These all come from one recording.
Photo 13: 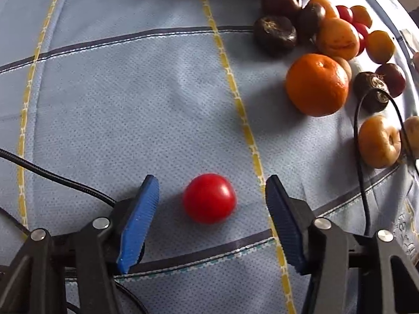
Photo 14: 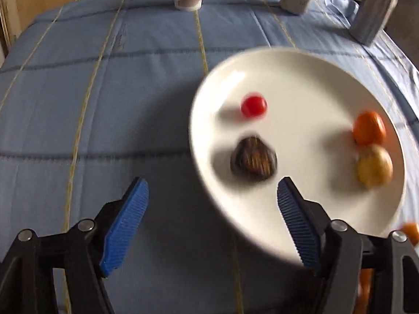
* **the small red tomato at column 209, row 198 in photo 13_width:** 2.8 cm
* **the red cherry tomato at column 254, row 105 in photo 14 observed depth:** 22.7 cm
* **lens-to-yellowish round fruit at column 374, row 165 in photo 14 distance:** 18.3 cm
